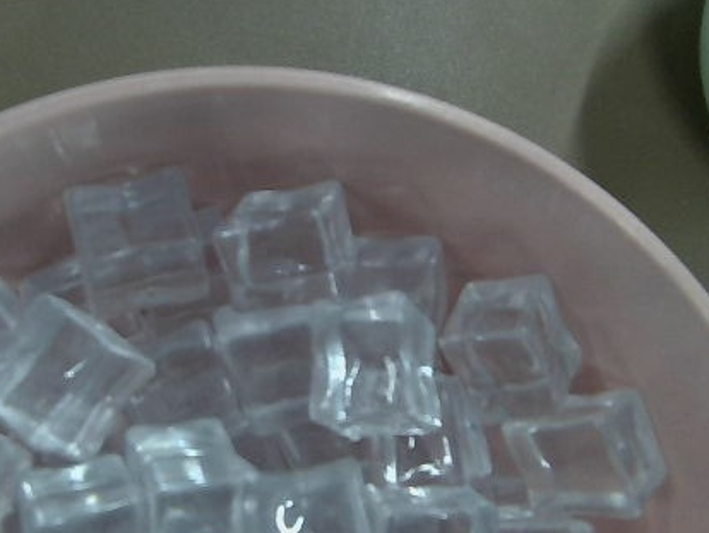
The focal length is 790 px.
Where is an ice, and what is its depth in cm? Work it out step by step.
Position in the image: (59, 386)
Endpoints: (20, 437), (101, 323)
Apparent size = sqrt((101 - 20)^2 + (437 - 323)^2) = 140 px
Real size ≈ 2.5 cm
Distance = focal length * real size / apparent size = 790 * 2.5 / 140 = 14.1 cm
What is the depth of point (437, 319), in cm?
16.7
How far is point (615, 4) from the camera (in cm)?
25.2
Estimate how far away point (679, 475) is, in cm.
16.2
